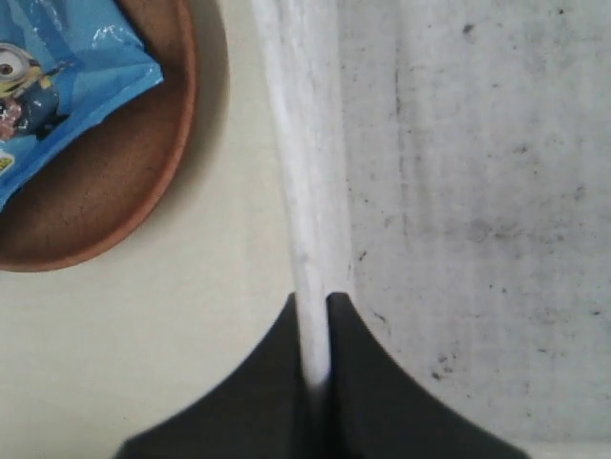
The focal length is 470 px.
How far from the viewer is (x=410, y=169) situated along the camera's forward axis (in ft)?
0.505

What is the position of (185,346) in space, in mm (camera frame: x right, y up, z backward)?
(-47, -53, -186)

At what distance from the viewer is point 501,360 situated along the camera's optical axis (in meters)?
0.156

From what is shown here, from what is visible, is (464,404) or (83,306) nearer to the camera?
(464,404)

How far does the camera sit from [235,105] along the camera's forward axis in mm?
165

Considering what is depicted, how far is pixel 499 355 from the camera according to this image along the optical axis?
0.156 meters

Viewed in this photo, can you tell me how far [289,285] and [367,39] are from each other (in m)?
0.088

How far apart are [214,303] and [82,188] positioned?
6.5 centimetres

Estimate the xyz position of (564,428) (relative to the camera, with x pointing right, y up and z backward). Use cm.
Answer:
(8.5, -7.1, -15.5)

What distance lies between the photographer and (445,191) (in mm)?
153

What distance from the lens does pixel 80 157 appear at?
0.175 meters

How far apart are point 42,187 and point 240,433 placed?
15.7 centimetres

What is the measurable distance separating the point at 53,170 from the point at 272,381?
14.2cm

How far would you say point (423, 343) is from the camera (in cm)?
16.0

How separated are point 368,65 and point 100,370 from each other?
0.525ft

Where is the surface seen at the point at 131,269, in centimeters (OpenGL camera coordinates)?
(-6.8, -2.3, -18.6)

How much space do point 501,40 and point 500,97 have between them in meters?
0.017

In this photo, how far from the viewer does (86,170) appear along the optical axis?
175 millimetres

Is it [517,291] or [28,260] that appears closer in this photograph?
[517,291]

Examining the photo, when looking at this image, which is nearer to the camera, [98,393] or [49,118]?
[49,118]

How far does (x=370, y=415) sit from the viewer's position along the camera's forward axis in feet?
0.213
